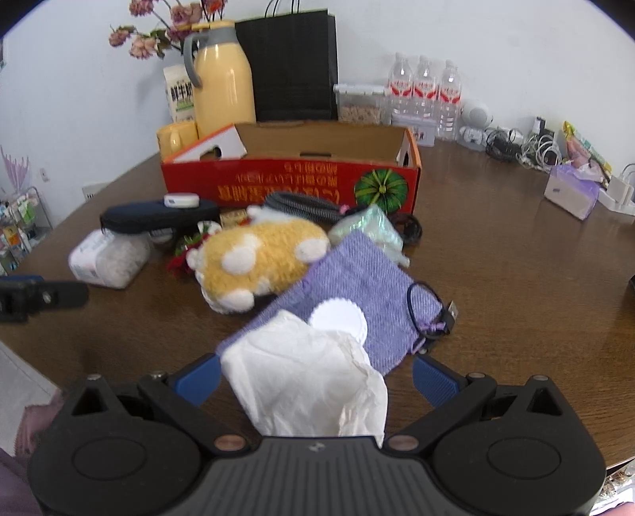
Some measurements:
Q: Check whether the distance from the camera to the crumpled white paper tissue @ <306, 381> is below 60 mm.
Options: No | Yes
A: No
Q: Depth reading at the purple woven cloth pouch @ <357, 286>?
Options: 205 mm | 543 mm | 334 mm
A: 205 mm
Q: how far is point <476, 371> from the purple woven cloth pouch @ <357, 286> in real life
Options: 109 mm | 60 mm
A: 109 mm
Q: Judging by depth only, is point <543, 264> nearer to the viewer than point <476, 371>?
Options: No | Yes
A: No
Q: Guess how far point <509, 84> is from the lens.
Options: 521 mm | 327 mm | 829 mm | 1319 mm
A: 521 mm
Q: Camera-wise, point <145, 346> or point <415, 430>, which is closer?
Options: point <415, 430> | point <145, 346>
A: point <415, 430>
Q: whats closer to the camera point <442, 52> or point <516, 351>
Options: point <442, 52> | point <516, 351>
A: point <516, 351>
